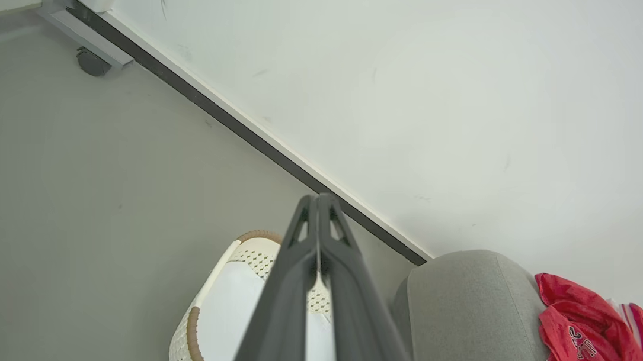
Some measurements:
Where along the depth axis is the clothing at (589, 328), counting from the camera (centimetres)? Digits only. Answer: 51.4
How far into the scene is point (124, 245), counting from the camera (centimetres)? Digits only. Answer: 46.5
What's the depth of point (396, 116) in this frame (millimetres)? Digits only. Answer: 733
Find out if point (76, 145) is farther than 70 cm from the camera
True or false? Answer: false
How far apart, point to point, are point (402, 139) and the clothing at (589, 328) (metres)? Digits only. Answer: 0.530
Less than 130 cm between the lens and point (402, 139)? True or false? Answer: true
